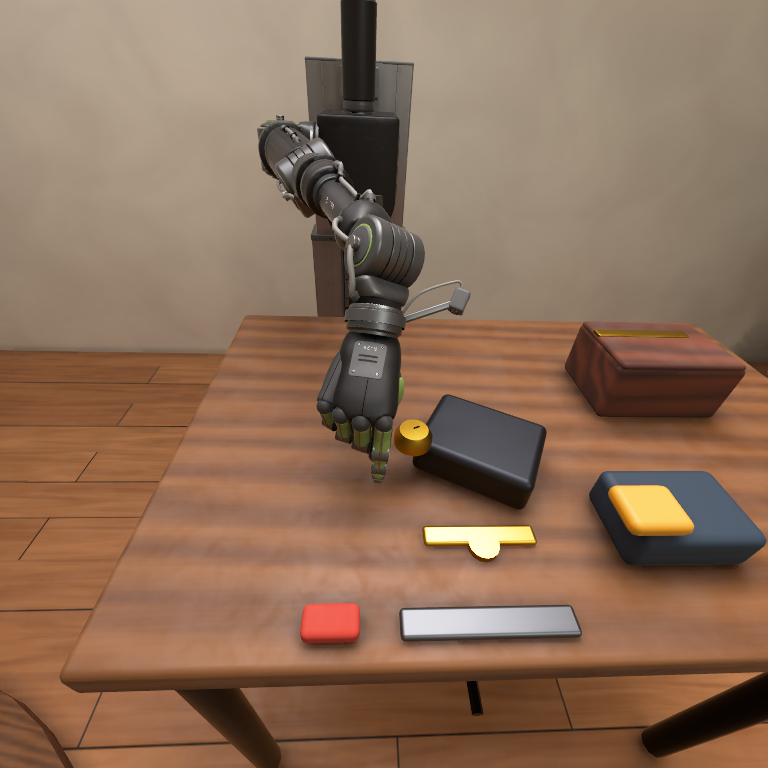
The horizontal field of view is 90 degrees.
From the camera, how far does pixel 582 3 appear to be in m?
1.224

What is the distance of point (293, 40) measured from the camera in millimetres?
1256

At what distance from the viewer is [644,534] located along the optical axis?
1.130 feet

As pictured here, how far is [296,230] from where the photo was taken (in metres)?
1.630

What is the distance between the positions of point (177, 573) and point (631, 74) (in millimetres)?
1926

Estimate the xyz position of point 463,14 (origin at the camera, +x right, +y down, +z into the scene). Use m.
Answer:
(0.257, -1.194, 1.231)

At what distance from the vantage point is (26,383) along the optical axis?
175.4 centimetres

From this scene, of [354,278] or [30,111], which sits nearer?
[354,278]

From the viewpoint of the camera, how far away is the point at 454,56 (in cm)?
129.5

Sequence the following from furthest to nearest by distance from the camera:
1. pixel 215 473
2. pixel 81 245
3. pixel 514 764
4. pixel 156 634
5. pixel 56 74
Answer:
pixel 81 245
pixel 56 74
pixel 514 764
pixel 215 473
pixel 156 634

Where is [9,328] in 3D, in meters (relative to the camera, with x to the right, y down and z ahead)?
(-1.840, -0.273, 1.872)

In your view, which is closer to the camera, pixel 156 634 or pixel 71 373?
pixel 156 634

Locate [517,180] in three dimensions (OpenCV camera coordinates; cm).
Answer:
(53.9, -82.2, 153.9)

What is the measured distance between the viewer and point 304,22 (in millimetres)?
1230

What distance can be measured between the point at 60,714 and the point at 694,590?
4.182ft

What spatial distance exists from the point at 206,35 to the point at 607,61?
4.438 ft

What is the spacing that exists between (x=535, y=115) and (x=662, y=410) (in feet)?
4.408

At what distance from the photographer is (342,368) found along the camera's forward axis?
1.282 ft

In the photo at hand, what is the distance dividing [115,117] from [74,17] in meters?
0.260

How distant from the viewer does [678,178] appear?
1555 mm

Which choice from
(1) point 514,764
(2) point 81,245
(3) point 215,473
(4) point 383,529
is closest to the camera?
(4) point 383,529

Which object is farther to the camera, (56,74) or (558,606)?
(56,74)

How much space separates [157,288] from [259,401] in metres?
1.561
